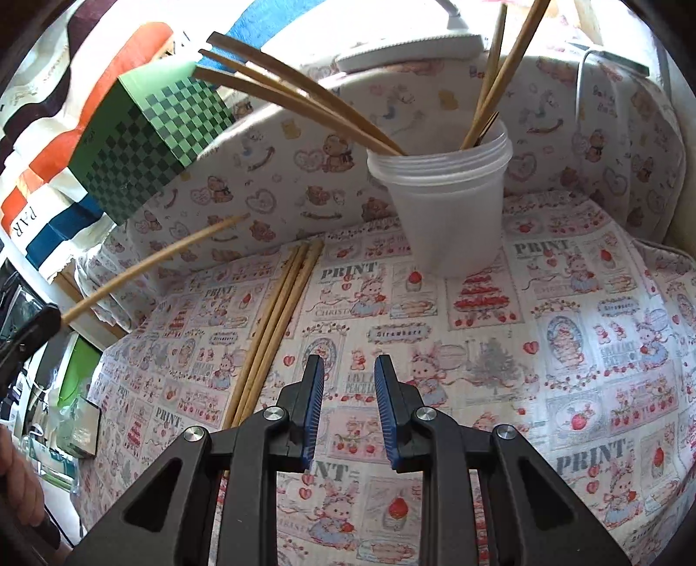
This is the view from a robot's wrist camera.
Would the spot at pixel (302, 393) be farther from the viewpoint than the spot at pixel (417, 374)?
No

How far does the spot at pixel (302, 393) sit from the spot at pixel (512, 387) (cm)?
About 12.1 cm

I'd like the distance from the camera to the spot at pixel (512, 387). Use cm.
About 12.9 cm

